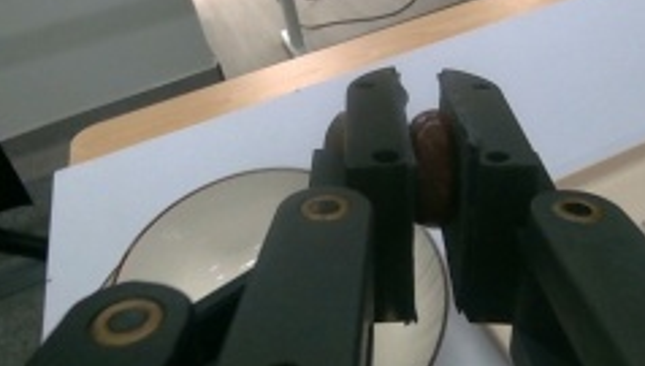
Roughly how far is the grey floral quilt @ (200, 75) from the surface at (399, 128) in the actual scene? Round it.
I can't see the grey floral quilt here.
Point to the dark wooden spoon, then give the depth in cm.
There isn't a dark wooden spoon in this view.
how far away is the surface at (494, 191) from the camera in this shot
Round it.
Relative to the camera, the surface at (494, 191) sits at a depth of 8 cm.
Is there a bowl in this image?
yes
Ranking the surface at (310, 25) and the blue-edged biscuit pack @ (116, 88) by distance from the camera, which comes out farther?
I can't spot any blue-edged biscuit pack.
